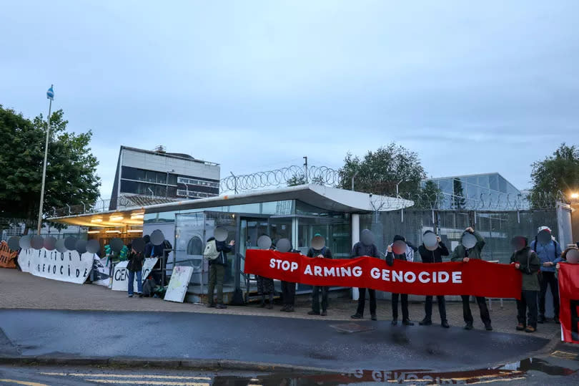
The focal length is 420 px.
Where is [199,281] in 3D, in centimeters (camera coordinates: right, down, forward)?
(-262, 255, 1206)

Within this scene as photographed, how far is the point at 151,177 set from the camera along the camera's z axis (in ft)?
151

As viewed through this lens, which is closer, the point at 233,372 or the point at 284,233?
the point at 233,372

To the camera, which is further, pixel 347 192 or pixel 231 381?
pixel 347 192

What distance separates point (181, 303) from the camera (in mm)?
11875

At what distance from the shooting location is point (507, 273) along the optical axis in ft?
28.9

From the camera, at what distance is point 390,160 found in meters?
31.7

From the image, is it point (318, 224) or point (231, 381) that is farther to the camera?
point (318, 224)

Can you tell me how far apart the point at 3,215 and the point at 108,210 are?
521 inches

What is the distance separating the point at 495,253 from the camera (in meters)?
12.6

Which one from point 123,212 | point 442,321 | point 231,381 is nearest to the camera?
point 231,381

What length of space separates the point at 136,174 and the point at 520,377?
43730 millimetres

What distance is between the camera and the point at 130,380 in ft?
18.4

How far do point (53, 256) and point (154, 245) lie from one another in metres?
8.69

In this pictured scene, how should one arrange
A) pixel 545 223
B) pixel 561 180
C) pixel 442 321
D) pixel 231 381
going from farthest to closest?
1. pixel 561 180
2. pixel 545 223
3. pixel 442 321
4. pixel 231 381

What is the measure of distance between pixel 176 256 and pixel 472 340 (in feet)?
28.2

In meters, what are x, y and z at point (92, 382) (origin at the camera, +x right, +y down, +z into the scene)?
(-2.62, 2.52, 5.54)

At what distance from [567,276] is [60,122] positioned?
35.4 m

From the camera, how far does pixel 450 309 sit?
11.5 m

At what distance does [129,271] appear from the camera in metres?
13.3

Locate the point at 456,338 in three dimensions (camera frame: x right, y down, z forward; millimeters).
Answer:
(3184, 2768, 7934)

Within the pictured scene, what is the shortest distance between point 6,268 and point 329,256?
22.7m

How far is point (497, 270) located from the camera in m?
8.85
